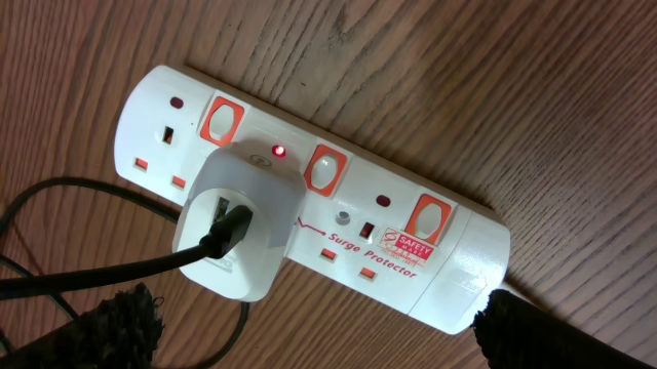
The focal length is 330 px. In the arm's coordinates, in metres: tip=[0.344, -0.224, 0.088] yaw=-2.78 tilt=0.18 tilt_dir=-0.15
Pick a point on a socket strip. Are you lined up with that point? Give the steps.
Socket strip: at (393, 236)
Where the gripper would land: (348, 210)
Error right in the image ≈ 0.022 m
Error up in the image ≈ -0.010 m
Image right, in the arm's axes = (cos(yaw), sin(yaw)) = (cos(-2.78), sin(-2.78)) = (-0.935, -0.354)
Image up, in the arm's axes = (-sin(yaw), cos(yaw)) = (0.354, -0.935)
Move = error right × image right + error up × image up = 0.022 × (-0.935, -0.354) + (-0.010) × (0.354, -0.935) = (-0.024, 0.002) m
Target = tip + move = (0.344, -0.224) + (-0.024, 0.002) = (0.320, -0.222) m
Distance to move = √((-0.024)² + 0.002²) = 0.024 m
Lined up (within 0.02 m)? 0.024 ≥ 0.02, so no
